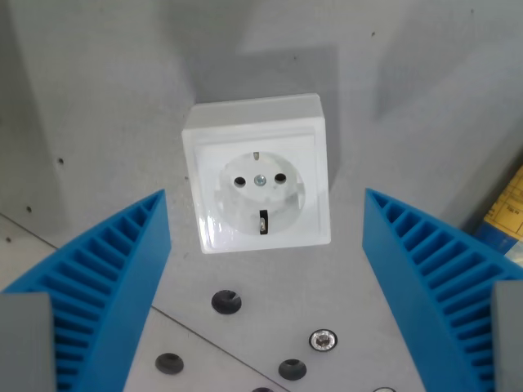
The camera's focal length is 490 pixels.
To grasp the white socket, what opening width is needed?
2.4 inches.
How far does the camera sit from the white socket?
8.2 inches.
